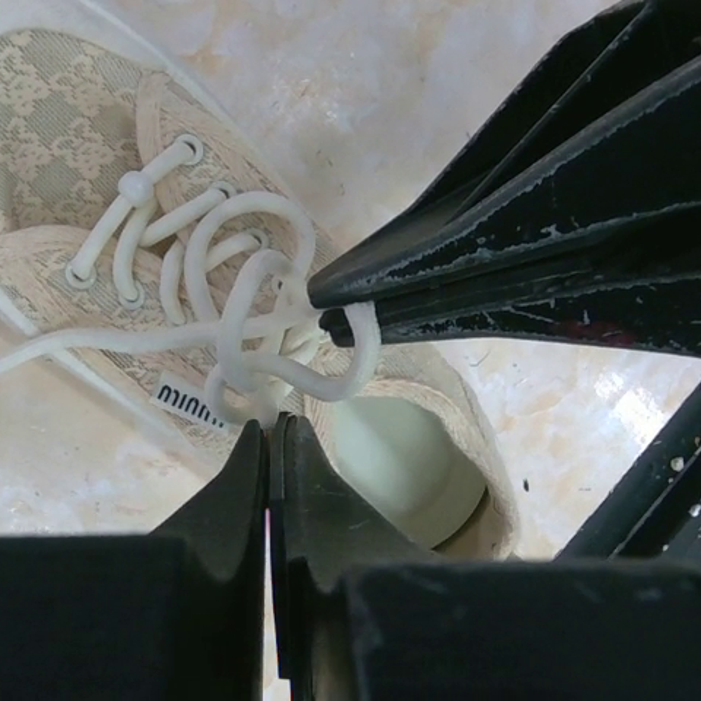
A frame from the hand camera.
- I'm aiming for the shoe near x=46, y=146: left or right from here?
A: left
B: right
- A
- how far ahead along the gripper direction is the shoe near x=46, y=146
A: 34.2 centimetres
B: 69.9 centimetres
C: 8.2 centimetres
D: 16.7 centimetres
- C
